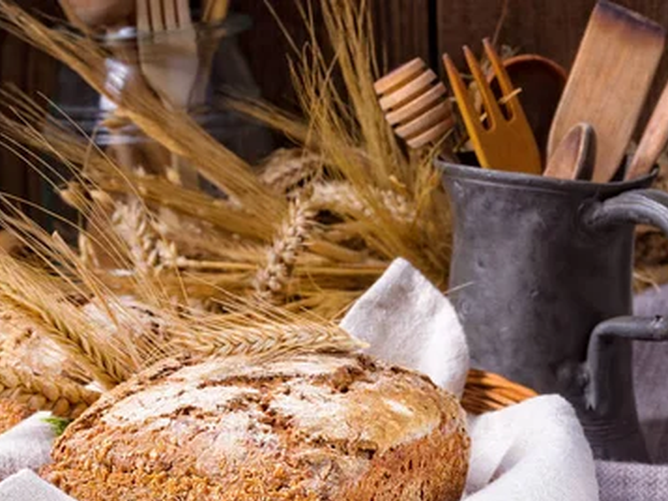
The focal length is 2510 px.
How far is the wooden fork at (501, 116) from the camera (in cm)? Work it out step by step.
Edge pixels: (467, 45), (514, 171)
Real size: about 6.6 cm
Size in pixels = sqrt((514 - 467)^2 + (171 - 45)^2) = 134 px
Distance from the camera = focal length * real size / size in pixels = 2510 * 6.6 / 134 = 123.6 cm
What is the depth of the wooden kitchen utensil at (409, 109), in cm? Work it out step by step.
Edge pixels: (392, 70), (439, 142)
Real size: about 4.2 cm
Size in pixels = sqrt((439 - 392)^2 + (142 - 70)^2) = 86 px
Distance from the camera = focal length * real size / size in pixels = 2510 * 4.2 / 86 = 122.6 cm
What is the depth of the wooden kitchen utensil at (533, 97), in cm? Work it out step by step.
Edge pixels: (486, 70), (546, 146)
Real size: about 5.0 cm
Size in pixels = sqrt((546 - 486)^2 + (146 - 70)^2) = 97 px
Distance from the camera = focal length * real size / size in pixels = 2510 * 5.0 / 97 = 129.4 cm
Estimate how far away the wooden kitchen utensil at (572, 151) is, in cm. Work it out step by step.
Edge pixels: (579, 123), (579, 180)
Real size: about 2.8 cm
Size in pixels = 180 - 123 = 57 px
Distance from the camera = focal length * real size / size in pixels = 2510 * 2.8 / 57 = 123.3 cm
